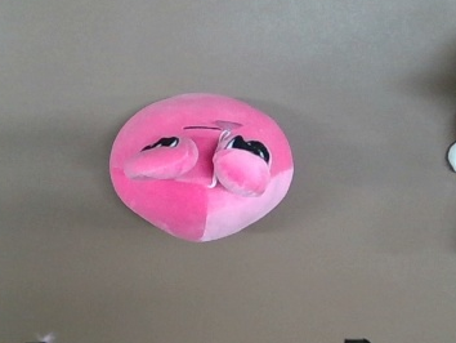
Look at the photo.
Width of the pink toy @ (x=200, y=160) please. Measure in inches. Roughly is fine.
7 in

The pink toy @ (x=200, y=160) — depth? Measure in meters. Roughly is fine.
0.43 m

